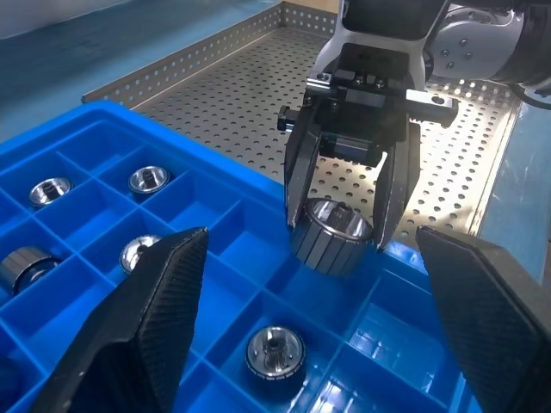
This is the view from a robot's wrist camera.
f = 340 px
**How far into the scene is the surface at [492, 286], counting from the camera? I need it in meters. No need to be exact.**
It's 0.07 m away.

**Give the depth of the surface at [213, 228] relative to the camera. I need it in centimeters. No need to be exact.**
It's 24 cm away.

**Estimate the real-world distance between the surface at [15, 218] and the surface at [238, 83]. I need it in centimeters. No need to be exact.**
About 31 cm, straight-line.

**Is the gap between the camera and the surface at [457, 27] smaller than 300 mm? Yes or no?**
yes

